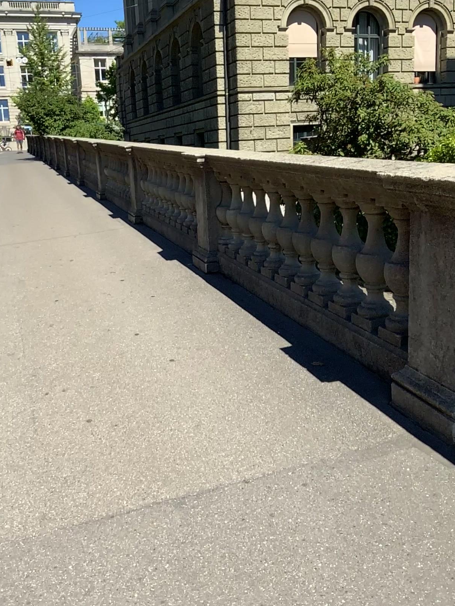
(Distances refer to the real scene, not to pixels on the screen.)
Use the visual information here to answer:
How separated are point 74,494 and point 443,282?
166cm

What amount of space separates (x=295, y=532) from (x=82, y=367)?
182 cm

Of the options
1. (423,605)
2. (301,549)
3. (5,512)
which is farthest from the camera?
(5,512)

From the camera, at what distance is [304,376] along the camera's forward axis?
127 inches

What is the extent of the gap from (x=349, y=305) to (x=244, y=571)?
1.87m

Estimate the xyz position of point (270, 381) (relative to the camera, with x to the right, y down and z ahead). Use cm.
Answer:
(22, 41, 318)

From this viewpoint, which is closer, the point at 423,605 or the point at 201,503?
the point at 423,605

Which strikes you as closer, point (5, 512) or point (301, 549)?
point (301, 549)

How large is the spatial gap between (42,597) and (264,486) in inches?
33.7

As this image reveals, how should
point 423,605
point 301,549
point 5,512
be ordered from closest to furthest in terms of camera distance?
point 423,605 < point 301,549 < point 5,512

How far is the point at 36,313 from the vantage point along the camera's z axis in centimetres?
435

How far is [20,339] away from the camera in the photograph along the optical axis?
12.9 ft

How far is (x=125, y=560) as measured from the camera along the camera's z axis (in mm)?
1956

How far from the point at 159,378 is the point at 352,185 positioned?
4.69ft

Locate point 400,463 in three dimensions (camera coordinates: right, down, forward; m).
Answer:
(0.67, 0.62, 2.40)

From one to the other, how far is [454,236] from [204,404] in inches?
54.3

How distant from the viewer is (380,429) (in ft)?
8.70

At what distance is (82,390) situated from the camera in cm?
320

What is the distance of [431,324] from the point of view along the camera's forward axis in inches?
101

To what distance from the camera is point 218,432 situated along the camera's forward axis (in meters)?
2.69

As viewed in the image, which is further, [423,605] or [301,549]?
[301,549]

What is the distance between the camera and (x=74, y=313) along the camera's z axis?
433cm

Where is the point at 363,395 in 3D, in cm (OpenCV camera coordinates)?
(66, 45, 298)
